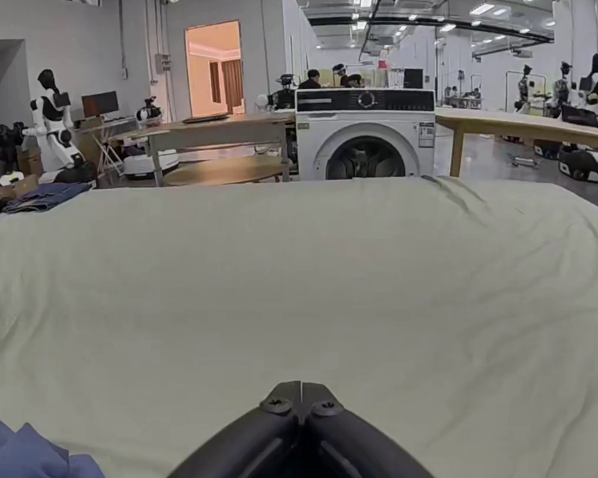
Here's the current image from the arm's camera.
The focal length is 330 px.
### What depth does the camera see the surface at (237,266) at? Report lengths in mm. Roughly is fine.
About 521 mm

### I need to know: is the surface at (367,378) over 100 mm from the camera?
Yes

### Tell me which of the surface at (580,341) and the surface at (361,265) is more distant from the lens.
The surface at (361,265)

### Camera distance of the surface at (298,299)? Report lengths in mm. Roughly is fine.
About 432 mm

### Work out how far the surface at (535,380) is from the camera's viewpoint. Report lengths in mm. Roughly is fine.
About 262 mm

